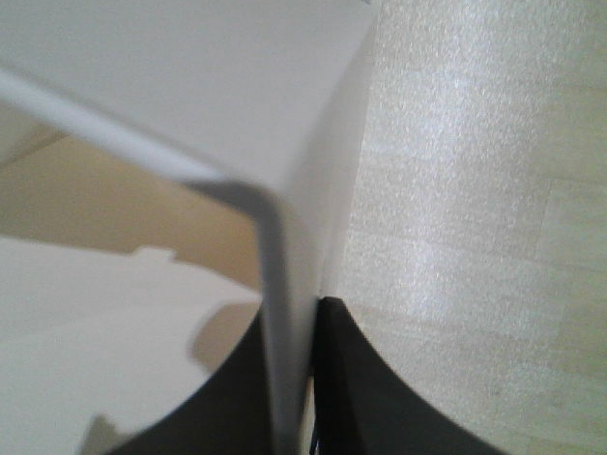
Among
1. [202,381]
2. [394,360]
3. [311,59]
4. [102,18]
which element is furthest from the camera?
[394,360]

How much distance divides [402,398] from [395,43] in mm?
683

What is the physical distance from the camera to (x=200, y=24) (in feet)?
0.249

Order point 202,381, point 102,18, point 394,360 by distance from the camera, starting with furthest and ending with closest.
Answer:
1. point 394,360
2. point 202,381
3. point 102,18

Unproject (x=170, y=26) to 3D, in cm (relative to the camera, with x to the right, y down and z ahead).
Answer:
(-2.0, -3.0, 7.1)

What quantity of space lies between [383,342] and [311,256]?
0.719 meters

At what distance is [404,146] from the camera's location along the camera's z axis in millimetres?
709

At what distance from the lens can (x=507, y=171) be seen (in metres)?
0.684

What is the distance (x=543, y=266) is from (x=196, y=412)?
2.381ft

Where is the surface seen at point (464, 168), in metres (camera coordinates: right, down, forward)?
(0.234, -0.086, 0.696)

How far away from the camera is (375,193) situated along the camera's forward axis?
0.732 m

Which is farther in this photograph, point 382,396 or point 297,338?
point 297,338

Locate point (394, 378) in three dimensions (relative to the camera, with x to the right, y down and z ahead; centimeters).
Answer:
(1.6, 2.6, 8.4)

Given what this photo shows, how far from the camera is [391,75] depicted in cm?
69.4

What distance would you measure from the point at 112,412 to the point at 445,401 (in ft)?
2.199

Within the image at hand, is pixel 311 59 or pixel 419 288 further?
pixel 419 288

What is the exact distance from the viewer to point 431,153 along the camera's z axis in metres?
0.702

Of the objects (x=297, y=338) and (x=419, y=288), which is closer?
(x=297, y=338)

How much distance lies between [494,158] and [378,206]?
0.177m

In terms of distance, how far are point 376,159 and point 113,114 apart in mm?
690

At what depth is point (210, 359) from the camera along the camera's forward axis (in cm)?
21.3

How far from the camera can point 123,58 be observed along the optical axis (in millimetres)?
60

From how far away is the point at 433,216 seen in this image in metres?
0.719
